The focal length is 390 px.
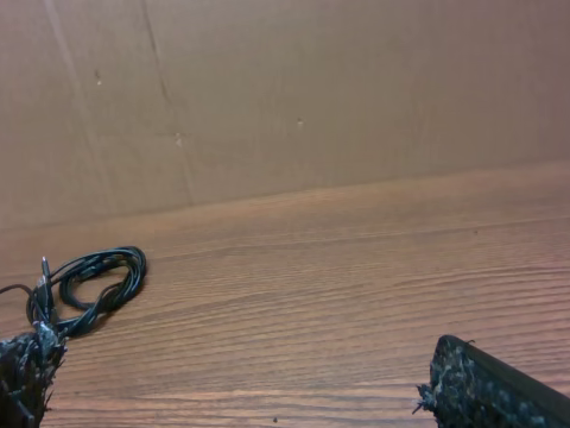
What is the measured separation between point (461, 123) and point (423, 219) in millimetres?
184

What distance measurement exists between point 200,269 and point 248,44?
1.046 ft

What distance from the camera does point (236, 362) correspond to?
328mm

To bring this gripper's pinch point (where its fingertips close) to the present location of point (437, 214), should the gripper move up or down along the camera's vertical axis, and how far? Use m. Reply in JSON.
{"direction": "up", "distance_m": 0.034}

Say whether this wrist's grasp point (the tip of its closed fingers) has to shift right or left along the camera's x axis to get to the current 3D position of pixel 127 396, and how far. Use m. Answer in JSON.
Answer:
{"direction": "left", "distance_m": 0.120}

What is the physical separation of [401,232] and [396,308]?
139 mm

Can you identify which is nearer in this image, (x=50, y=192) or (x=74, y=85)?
(x=74, y=85)

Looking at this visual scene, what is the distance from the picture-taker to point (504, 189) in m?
0.54

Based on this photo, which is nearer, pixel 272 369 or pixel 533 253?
pixel 272 369

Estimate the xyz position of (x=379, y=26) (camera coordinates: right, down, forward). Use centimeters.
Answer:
(12.6, -25.1, 52.9)

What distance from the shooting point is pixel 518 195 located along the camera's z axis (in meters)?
0.52

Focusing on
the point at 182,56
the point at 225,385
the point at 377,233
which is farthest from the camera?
the point at 182,56

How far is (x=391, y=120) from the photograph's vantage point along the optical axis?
23.02 inches

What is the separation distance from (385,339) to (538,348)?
0.356ft

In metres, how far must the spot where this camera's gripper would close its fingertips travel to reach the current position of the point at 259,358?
0.25

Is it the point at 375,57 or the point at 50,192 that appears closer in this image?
the point at 375,57

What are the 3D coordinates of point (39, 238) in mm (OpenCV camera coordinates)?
(-412, 41, 607)

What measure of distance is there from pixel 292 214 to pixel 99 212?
0.35 metres

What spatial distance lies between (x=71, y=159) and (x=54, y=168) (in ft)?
0.12

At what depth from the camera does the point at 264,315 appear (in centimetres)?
37.5

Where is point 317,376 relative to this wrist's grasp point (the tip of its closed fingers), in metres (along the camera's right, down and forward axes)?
(0.035, 0.093, 0.212)

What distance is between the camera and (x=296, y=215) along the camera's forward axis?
55.7 cm

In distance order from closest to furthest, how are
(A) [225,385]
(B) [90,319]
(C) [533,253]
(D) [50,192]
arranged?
(A) [225,385] → (B) [90,319] → (C) [533,253] → (D) [50,192]

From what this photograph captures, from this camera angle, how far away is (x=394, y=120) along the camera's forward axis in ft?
1.92

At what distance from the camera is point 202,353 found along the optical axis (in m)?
0.34

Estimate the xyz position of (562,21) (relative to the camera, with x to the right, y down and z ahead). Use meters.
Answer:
(0.354, -0.247, 0.529)

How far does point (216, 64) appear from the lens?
0.55 meters
